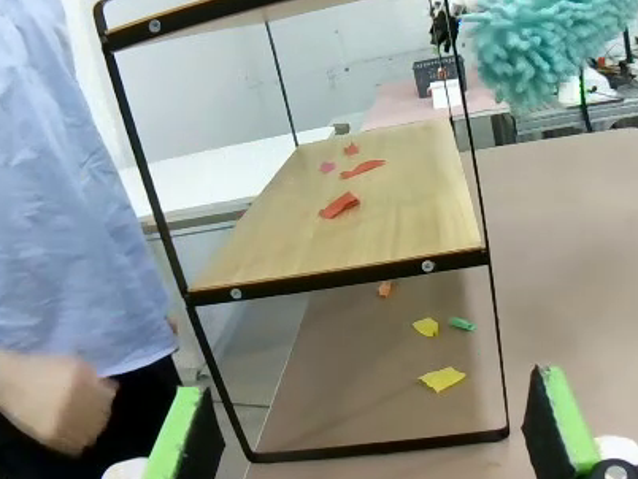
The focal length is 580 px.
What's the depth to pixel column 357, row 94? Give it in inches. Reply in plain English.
Pixel column 357, row 94 appears at a camera distance of 144.6 inches.
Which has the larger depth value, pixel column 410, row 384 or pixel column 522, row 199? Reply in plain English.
When pixel column 410, row 384 and pixel column 522, row 199 are compared by camera distance, the farther is pixel column 522, row 199.
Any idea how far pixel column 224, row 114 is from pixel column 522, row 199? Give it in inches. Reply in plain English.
The distance separating pixel column 224, row 114 and pixel column 522, row 199 is roughly 95.1 inches.
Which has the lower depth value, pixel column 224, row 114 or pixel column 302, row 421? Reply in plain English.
Out of pixel column 224, row 114 and pixel column 302, row 421, closest to the camera is pixel column 302, row 421.
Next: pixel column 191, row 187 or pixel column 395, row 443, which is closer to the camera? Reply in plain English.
Comparing pixel column 191, row 187 with pixel column 395, row 443, the nearer to the camera is pixel column 395, row 443.
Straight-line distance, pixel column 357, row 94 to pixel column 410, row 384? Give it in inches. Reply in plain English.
Pixel column 410, row 384 lies at a distance from pixel column 357, row 94 of about 132.3 inches.
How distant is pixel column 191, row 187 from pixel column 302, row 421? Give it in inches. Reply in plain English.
The 3D distance between pixel column 302, row 421 and pixel column 191, row 187 comes to 39.3 inches.
